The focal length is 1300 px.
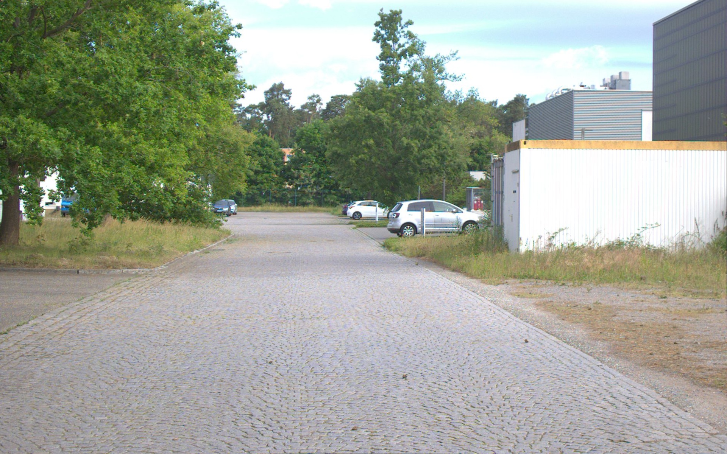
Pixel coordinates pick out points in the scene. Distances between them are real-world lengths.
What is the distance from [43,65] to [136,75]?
3098 mm

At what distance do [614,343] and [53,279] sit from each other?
43.9ft

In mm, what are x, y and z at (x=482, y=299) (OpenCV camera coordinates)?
(1826, 1161, 19551)

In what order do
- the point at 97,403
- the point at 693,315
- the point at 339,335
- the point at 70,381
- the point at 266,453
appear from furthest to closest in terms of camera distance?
the point at 693,315, the point at 339,335, the point at 70,381, the point at 97,403, the point at 266,453

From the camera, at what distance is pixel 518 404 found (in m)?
9.78

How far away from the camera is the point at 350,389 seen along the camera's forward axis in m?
10.5

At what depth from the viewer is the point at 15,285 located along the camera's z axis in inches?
888

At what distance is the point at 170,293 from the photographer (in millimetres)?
21503

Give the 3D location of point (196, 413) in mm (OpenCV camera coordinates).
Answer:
(-1172, 1353, 9239)

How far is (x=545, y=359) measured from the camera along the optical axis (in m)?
12.5

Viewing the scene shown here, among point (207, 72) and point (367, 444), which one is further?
point (207, 72)

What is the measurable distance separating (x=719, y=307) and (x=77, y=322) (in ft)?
29.4

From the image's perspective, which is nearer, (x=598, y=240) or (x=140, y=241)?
(x=598, y=240)

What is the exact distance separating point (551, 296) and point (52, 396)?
1162cm

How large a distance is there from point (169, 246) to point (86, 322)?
18.7 meters

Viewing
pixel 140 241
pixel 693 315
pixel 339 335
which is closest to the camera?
pixel 339 335

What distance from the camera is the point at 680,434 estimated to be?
8600mm

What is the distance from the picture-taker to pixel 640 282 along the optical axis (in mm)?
23015

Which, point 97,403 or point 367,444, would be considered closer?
point 367,444

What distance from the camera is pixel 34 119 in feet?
80.2

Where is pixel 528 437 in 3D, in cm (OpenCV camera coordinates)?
(110, 140, 851)

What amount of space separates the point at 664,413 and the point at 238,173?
47820 mm

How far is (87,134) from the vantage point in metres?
27.0
